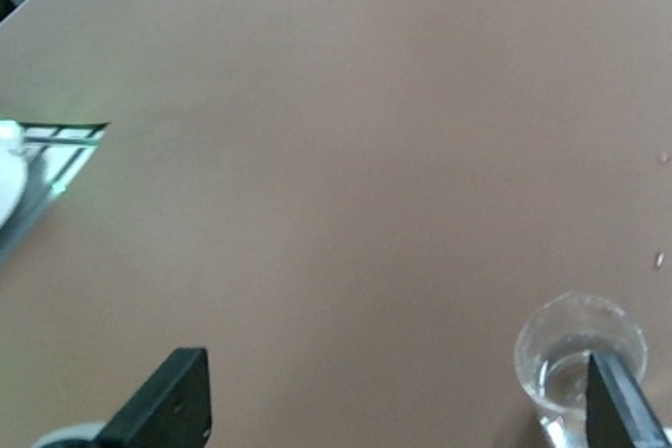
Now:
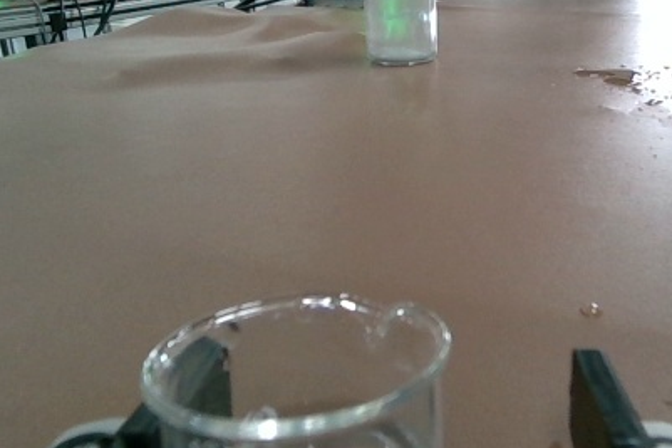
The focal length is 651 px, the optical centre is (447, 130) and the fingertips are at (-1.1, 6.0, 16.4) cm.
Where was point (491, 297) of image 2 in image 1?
[596, 159]
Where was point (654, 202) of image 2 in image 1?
out of view
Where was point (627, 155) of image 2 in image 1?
out of view
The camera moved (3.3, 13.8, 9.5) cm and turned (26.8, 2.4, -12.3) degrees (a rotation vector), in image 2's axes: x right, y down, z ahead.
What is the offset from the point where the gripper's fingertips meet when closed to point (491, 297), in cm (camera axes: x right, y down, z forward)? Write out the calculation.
Match in image 1: (596, 159)
Lens distortion: small
Without the rotation = (596, 159) rotated by (-26.8, -2.4, 12.3) degrees = (541, 527)
Disparity in y = 527 - 297 = 230 px
Pixels from centre = 527 - 130 = 397 px
Depth = (focal length * move down - pixels from centre * move ahead) / disparity = (651 * 13.8 - 397 * 9.5) / 230 = (8983.8 - 3771.5) / 230 = 5212.3 / 230 = 22.7 cm
Right of the camera = (x - centre x) * depth / focal length = (491 - 447) * 22.7 / 651 = 1.5 cm
Down from the camera = (y - centre y) * depth / focal length = (297 - 130) * 22.7 / 651 = 5.8 cm
From the fingertips = (right, down, depth) - fingertips = (1.5, 5.8, 22.7) - (-1.1, 6.0, 16.4) = (2.6, -0.2, 6.3) cm
Between the fingers? no
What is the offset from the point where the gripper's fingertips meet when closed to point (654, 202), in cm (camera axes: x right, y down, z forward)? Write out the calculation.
Match in image 1: out of view, so can't triangulate
Estimated depth ~ 31.2 cm
Right of the camera = (x - centre x) * depth / focal length = (654 - 447) * 31.2 / 651 = 9.9 cm
Down from the camera = (y - centre y) * depth / focal length = (202 - 130) * 31.2 / 651 = 3.5 cm
From the fingertips = (right, down, depth) - fingertips = (9.9, 3.5, 31.2) - (-1.1, 6.0, 16.4) = (11.0, -2.5, 14.8) cm
Between the fingers? no
